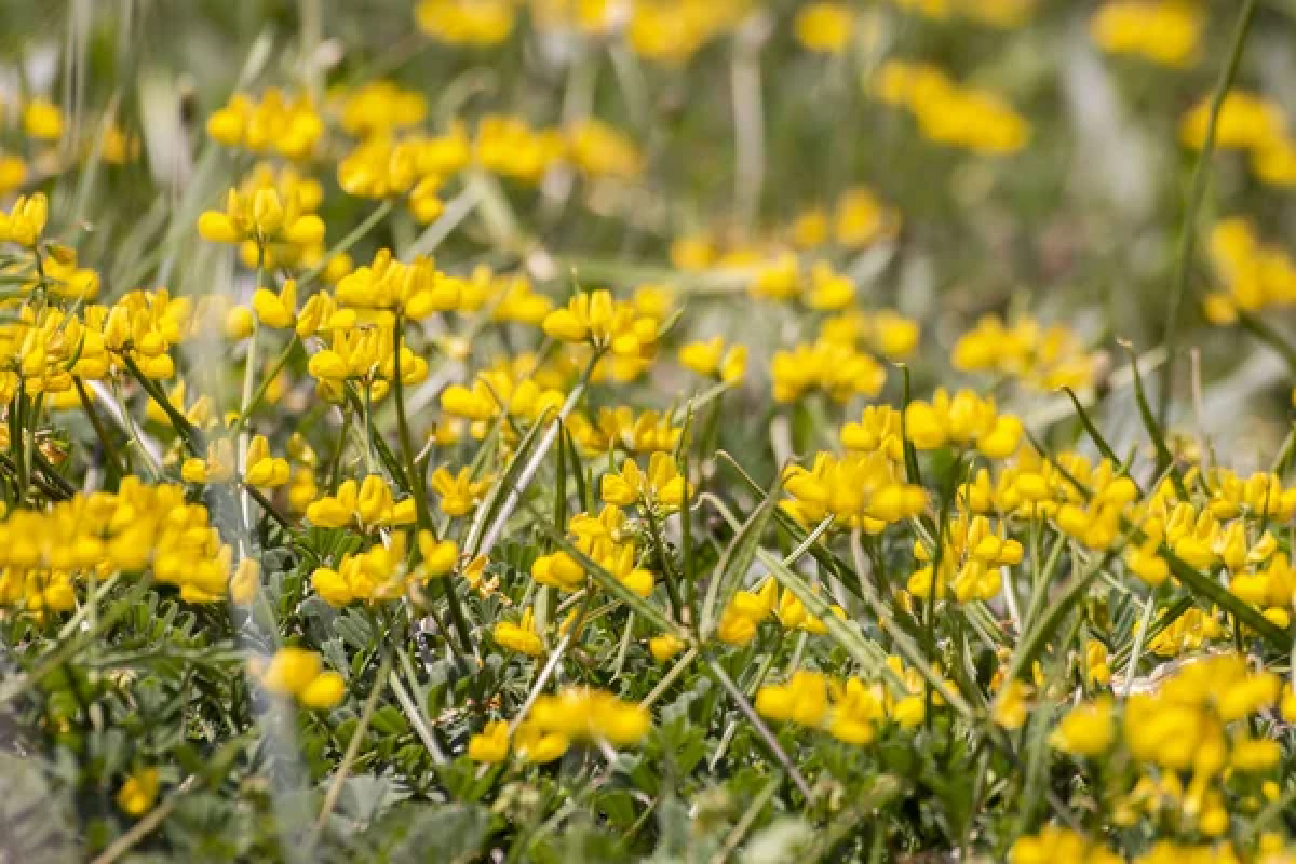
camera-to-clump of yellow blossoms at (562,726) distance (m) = 0.373
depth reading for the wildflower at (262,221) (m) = 0.446
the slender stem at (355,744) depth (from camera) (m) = 0.379
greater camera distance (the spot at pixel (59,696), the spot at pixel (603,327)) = spot at pixel (603,327)
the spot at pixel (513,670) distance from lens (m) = 0.424
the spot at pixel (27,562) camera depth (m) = 0.373
